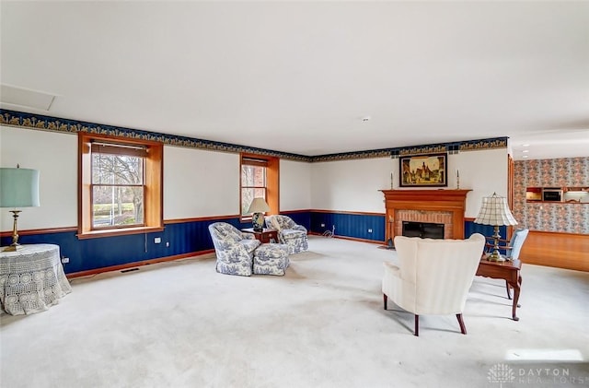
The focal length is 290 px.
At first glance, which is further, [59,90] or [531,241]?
[531,241]

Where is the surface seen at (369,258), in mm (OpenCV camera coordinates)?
(1514, 1300, 5820)

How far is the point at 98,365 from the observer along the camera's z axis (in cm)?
224

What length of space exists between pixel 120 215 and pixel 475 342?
18.3 ft

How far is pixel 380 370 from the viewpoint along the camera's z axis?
7.16 feet

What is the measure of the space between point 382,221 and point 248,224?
343cm

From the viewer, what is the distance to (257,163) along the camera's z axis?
764cm

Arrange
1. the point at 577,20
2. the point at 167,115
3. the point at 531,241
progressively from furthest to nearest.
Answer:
the point at 531,241, the point at 167,115, the point at 577,20

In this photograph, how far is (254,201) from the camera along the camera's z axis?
5977 mm

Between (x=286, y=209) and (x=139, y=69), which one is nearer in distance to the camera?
(x=139, y=69)

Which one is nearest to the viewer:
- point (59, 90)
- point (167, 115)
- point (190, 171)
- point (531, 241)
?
point (59, 90)

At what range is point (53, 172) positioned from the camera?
170 inches

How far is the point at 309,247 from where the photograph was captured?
271 inches

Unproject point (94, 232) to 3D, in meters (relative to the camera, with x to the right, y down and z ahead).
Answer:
(-3.28, 0.63, 4.73)

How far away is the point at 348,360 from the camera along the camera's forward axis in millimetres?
2301

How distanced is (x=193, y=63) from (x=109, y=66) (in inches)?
31.2

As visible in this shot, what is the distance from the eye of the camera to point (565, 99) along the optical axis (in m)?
3.40

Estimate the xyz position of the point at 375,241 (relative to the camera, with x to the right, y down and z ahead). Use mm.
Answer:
(2137, 1231, 7566)

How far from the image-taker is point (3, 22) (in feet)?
6.24

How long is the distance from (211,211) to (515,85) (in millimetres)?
5492

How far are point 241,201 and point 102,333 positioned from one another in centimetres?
443

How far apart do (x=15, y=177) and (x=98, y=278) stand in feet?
6.18
